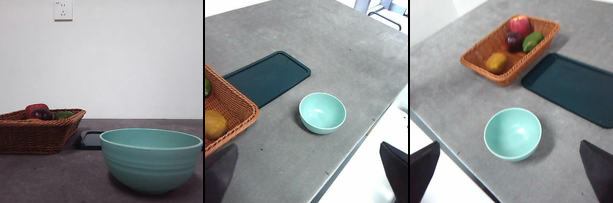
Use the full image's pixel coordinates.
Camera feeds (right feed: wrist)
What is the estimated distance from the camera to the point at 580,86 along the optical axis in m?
0.499

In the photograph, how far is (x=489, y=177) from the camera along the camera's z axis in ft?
1.302

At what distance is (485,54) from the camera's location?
2.045 ft

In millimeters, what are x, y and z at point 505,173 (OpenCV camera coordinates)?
(-13, 150, 395)

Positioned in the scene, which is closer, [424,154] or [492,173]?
[424,154]

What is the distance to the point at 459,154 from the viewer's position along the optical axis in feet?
1.450

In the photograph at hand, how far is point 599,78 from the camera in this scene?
50.4cm

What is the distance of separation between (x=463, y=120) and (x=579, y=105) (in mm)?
293

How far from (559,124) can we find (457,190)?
0.260 metres

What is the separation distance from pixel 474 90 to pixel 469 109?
0.071m

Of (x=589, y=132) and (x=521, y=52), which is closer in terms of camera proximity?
(x=589, y=132)

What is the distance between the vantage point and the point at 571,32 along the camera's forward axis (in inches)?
25.76

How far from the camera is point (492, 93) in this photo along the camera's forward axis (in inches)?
21.38

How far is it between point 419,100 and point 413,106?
24mm

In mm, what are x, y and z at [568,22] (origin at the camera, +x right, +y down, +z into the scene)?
(208, -288, 697)

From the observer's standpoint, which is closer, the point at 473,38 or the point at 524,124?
the point at 524,124

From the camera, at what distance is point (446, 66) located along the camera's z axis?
0.660m
